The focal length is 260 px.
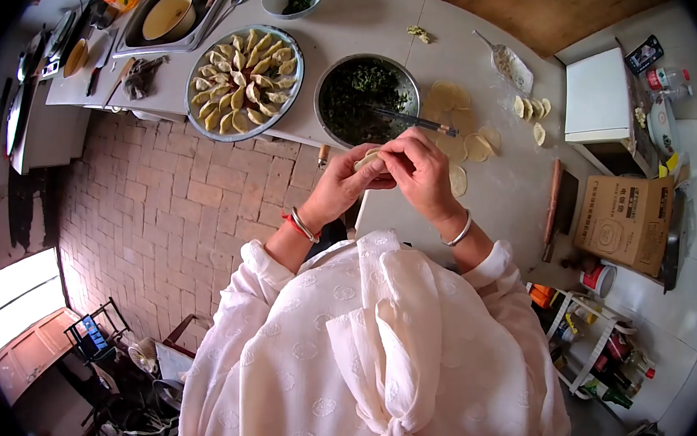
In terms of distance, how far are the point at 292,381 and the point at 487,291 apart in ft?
0.967

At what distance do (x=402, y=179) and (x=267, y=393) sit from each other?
271 millimetres

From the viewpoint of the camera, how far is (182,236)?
51.69 inches

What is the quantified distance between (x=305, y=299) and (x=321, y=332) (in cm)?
4.0

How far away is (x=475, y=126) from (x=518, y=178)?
0.640 ft

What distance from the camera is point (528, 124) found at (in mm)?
555

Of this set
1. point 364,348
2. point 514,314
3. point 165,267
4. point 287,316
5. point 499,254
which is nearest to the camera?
point 364,348

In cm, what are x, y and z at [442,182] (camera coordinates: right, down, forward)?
(11.2, -4.3, 28.8)

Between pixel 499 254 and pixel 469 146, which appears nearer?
pixel 499 254

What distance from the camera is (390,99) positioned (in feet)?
1.755

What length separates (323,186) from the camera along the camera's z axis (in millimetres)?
341

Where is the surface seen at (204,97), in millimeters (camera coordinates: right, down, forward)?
(-359, -298, 507)

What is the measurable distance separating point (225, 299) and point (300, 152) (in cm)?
101.1

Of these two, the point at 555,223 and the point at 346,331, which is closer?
the point at 346,331

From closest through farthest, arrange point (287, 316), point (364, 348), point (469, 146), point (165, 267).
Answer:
1. point (364, 348)
2. point (287, 316)
3. point (469, 146)
4. point (165, 267)

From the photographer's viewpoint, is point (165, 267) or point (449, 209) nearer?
point (449, 209)

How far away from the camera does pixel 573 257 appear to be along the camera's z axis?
60.7 cm

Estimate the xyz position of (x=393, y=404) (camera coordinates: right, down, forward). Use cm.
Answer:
(2.9, 12.4, 13.4)

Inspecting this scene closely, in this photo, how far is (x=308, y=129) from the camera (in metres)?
0.551

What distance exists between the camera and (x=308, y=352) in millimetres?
195

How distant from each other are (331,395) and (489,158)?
63.2cm

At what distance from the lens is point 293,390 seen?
0.548 ft

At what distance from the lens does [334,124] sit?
1.716 feet
